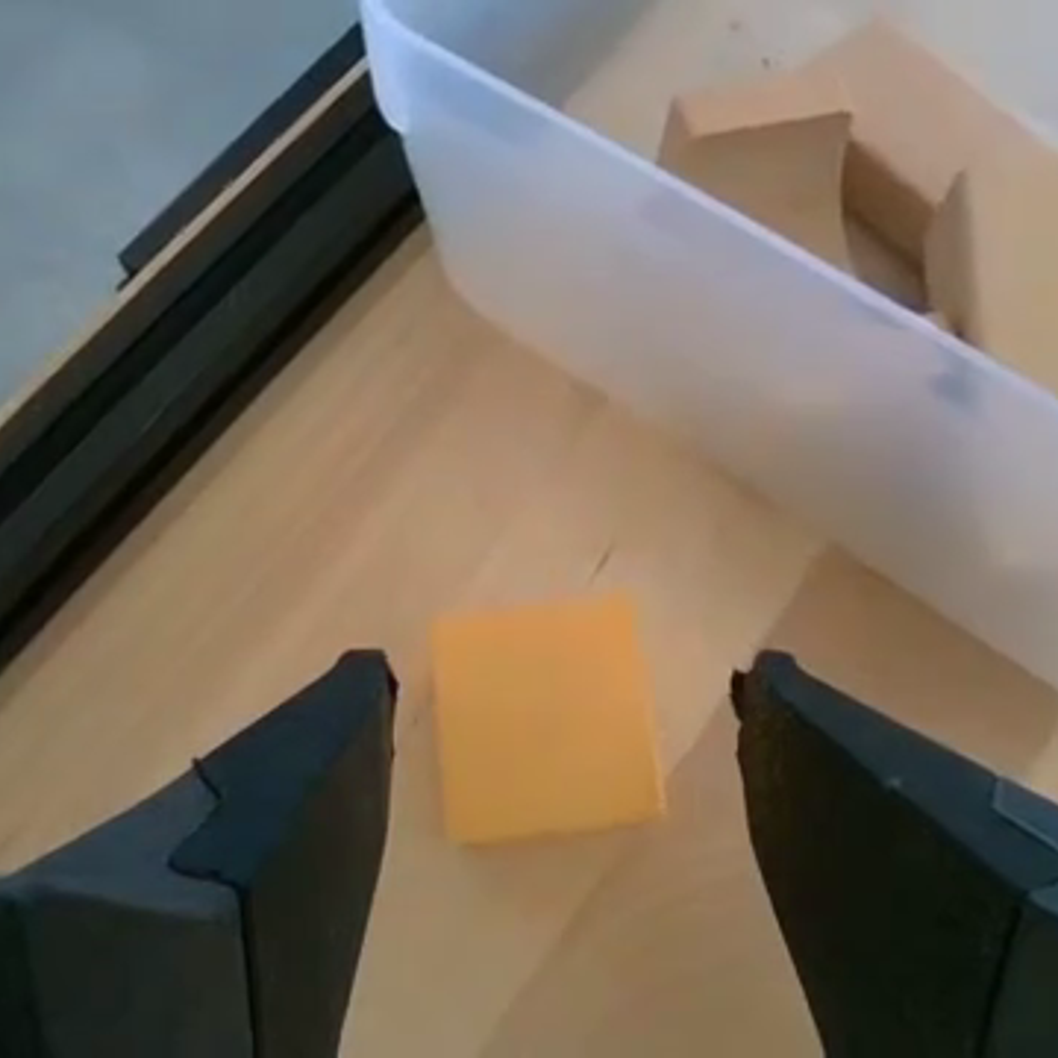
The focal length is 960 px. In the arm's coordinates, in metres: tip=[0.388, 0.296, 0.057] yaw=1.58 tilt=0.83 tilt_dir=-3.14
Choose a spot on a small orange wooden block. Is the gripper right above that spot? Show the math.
Small orange wooden block: at (542, 674)
Going straight down, the gripper lands at: (546, 770)
Gap right in the picture ≈ 0.000 m
Gap up in the picture ≈ 0.013 m
Picture right, in the arm's axes = (cos(yaw), sin(yaw)) = (cos(1.58), sin(1.58)) = (-0.009, 1.000)
Picture up, in the arm's axes = (-sin(yaw), cos(yaw)) = (-1.000, -0.009)
Move = gap right * picture right + gap up * picture up = 0.000 * (-0.009, 1.000) + 0.013 * (-1.000, -0.009) = (-0.013, 0.000) m
Target = tip + move = (0.388, 0.296) + (-0.013, 0.000) = (0.375, 0.296) m
Length of the move = sqrt((-0.013)^2 + 0.000^2) = 0.013 m
Lined up (within 0.02 m)? 0.013 < 0.02, so yes
